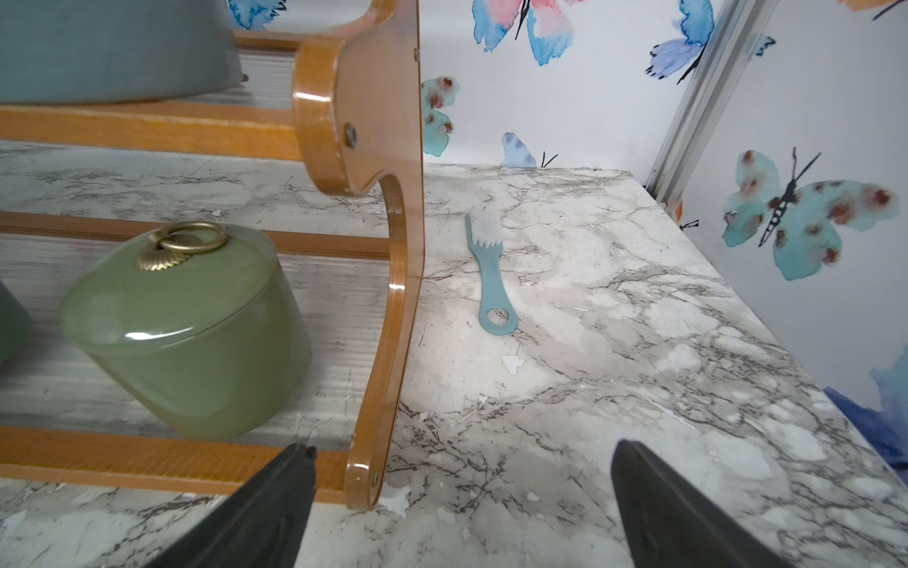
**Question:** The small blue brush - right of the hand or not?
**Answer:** yes

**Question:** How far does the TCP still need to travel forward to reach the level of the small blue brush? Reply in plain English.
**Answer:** The forward distance from the fingertips along the approach axis to the small blue brush is 198 millimetres.

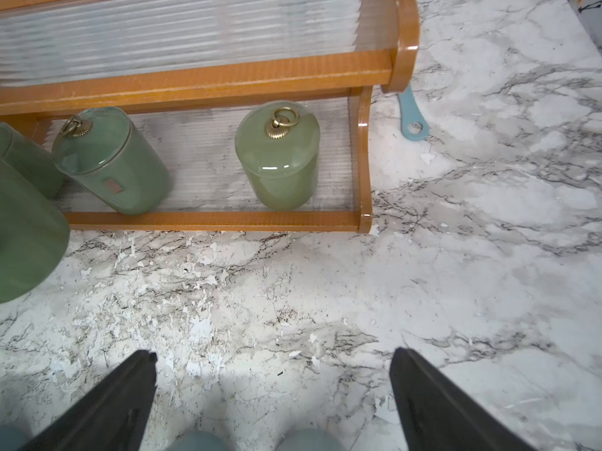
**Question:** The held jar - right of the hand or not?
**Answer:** no

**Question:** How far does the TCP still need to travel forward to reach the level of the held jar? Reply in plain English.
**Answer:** The forward distance from the fingertips along the approach axis to the held jar is 220 millimetres.

